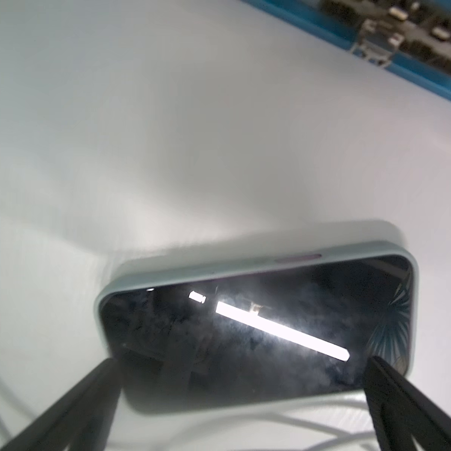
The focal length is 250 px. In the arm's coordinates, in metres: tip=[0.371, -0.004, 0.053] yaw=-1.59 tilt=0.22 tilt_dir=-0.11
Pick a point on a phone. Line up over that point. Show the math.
Phone: at (265, 329)
Going straight down, the gripper lands at: (240, 322)
Error right in the image ≈ 0.012 m
Error up in the image ≈ -0.004 m
Image right, in the arm's axes = (cos(yaw), sin(yaw)) = (cos(-1.59), sin(-1.59)) = (-0.019, -1.000)
Image up, in the arm's axes = (-sin(yaw), cos(yaw)) = (1.000, -0.019)
Move = error right × image right + error up × image up = 0.012 × (-0.019, -1.000) + (-0.004) × (1.000, -0.019) = (-0.004, -0.012) m
New position = tip + move = (0.371, -0.004) + (-0.004, -0.012) = (0.367, -0.016) m
Length of the move = √((-0.004)² + (-0.012)²) = 0.013 m
Lined up before moving (within 0.02 m)? 0.013 < 0.02, so yes
